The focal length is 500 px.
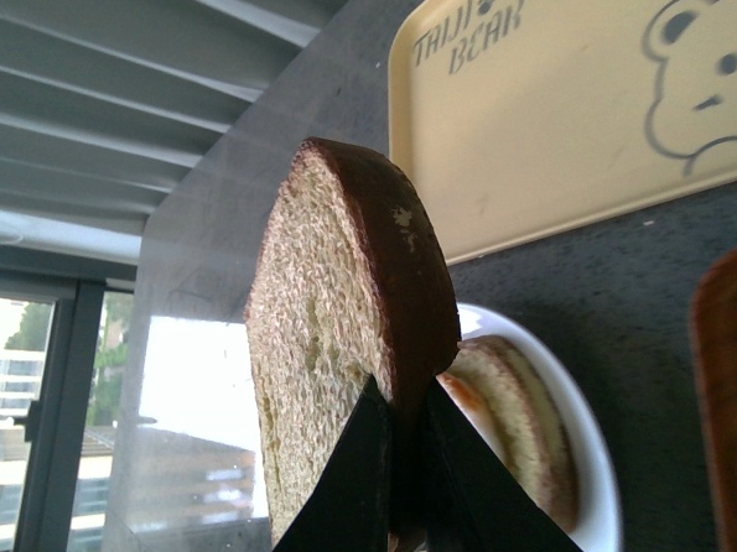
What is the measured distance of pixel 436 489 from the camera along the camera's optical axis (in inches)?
3.19

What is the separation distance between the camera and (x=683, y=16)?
23.3 centimetres

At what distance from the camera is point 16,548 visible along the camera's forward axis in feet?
4.05

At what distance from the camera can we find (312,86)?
0.56 meters

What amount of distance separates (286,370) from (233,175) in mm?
610

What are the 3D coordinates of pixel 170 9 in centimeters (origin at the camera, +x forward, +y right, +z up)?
(54.9, -22.3, 30.1)

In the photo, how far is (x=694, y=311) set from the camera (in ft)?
0.65

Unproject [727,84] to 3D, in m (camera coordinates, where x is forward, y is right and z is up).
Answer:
(0.213, 0.155, 0.082)

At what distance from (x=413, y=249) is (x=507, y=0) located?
12.14 inches

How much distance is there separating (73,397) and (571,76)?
1.46 meters

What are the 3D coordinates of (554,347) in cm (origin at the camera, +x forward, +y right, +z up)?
(26.0, 9.8, -3.8)

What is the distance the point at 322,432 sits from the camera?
0.419 ft

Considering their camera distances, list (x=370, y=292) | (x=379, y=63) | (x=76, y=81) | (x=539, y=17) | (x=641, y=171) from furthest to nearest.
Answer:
(x=76, y=81) → (x=379, y=63) → (x=539, y=17) → (x=641, y=171) → (x=370, y=292)

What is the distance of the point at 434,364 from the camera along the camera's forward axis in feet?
0.29

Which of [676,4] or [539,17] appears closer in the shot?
[676,4]

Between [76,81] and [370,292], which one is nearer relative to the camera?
[370,292]

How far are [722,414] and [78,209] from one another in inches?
47.41

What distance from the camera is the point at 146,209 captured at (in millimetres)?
1100

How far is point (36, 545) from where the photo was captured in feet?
4.03

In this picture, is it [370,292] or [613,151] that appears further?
[613,151]

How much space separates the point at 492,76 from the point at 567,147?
90mm

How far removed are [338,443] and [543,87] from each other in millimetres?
280

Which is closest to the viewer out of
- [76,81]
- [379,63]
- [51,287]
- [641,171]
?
[641,171]
